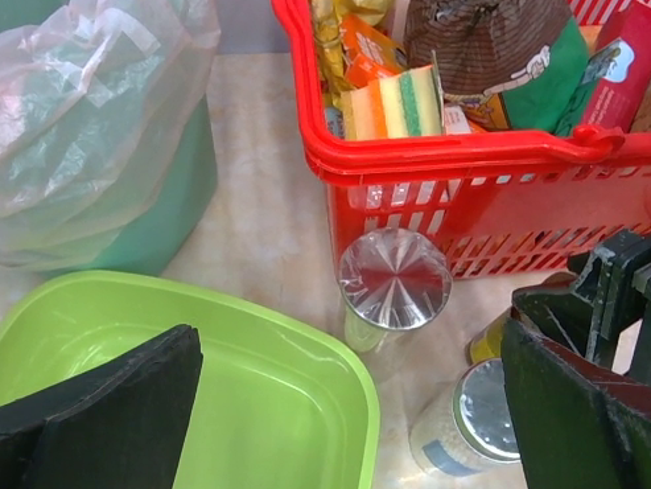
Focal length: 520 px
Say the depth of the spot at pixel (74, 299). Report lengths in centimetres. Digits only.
39.0
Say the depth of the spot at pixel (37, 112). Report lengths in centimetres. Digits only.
22.8
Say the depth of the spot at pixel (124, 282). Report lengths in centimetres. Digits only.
38.1
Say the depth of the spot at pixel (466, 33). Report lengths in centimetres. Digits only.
40.0
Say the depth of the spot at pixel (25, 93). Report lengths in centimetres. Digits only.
22.7
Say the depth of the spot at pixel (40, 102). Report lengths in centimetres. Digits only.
22.9
